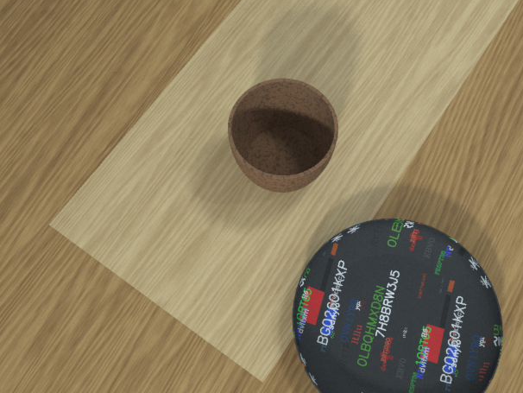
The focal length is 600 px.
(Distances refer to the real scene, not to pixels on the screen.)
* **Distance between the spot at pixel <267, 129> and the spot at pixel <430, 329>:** 19.7cm
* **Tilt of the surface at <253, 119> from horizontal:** 77 degrees
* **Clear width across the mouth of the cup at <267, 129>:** 7.3cm
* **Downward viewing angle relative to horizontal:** 71 degrees
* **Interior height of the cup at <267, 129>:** 5.6cm
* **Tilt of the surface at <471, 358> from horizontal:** 23 degrees
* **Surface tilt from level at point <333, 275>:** 18 degrees
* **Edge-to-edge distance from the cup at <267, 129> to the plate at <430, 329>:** 4.2cm
